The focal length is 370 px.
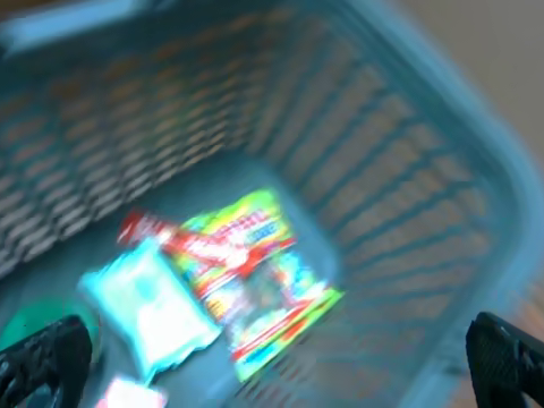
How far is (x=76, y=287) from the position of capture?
378 mm

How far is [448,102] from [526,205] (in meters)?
0.095

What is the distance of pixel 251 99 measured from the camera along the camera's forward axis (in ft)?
1.344

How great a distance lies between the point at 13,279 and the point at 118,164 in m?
0.157

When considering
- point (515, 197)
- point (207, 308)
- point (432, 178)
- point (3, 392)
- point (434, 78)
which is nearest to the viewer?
point (3, 392)

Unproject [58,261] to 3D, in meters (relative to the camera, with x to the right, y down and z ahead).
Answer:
(-0.220, 0.059, 0.382)

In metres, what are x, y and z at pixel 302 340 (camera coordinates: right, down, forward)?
(0.032, 0.146, 0.391)

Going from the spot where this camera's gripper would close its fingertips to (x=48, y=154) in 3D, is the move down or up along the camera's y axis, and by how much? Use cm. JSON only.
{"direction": "up", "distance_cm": 7.1}

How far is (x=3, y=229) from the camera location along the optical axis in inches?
12.09

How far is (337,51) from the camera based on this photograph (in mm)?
323

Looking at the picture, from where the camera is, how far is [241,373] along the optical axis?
14.93 inches

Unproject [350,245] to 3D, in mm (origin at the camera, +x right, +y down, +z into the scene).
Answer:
(96, 51, 448)

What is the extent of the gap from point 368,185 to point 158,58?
0.764 ft

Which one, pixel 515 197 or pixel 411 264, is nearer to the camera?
pixel 515 197

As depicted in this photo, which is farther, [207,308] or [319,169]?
[319,169]

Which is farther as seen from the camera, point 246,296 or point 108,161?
point 246,296

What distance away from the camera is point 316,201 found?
0.458 meters

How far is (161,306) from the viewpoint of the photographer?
1.231 feet

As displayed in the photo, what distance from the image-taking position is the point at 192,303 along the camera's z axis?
38.8cm

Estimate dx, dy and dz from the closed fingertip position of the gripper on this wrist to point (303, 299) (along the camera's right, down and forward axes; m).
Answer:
(0.034, 0.075, 0.321)

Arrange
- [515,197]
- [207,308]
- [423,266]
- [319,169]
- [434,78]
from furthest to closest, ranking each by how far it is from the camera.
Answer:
1. [319,169]
2. [207,308]
3. [423,266]
4. [434,78]
5. [515,197]

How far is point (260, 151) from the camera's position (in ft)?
1.583

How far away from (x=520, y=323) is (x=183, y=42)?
24.79 inches

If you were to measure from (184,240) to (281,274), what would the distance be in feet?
0.383

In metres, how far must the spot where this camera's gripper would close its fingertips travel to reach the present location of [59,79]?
0.224

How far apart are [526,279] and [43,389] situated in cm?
25.8

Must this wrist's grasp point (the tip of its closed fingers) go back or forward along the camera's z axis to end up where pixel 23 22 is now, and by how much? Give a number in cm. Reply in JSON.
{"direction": "forward", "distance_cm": 10.4}
